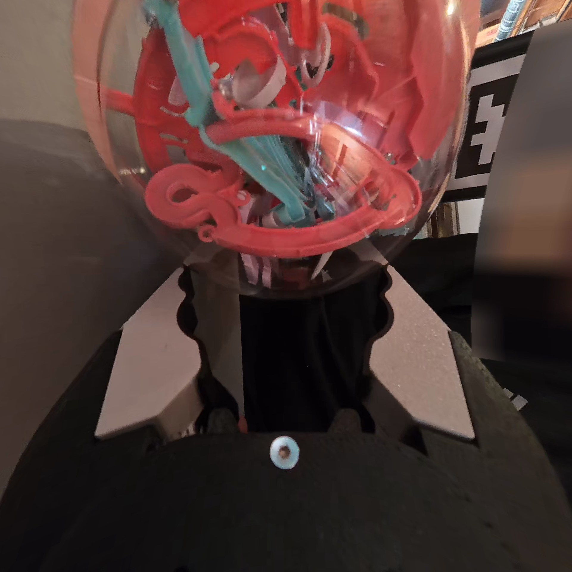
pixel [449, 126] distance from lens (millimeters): 76
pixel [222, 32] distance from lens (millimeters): 62
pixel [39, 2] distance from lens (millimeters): 113
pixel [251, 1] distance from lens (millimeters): 59
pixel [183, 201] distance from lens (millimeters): 80
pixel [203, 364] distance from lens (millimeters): 72
